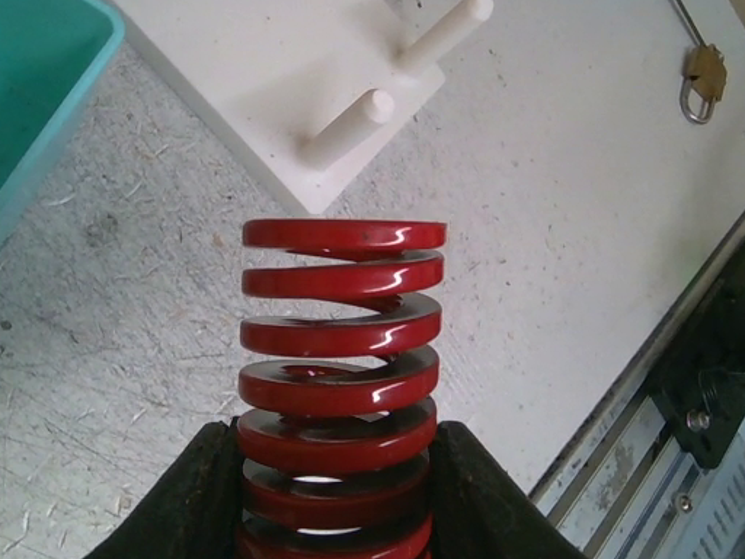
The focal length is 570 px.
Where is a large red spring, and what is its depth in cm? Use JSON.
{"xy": [335, 438], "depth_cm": 7.9}
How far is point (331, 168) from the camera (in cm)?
25.9
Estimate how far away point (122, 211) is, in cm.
23.0
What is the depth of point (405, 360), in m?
0.09
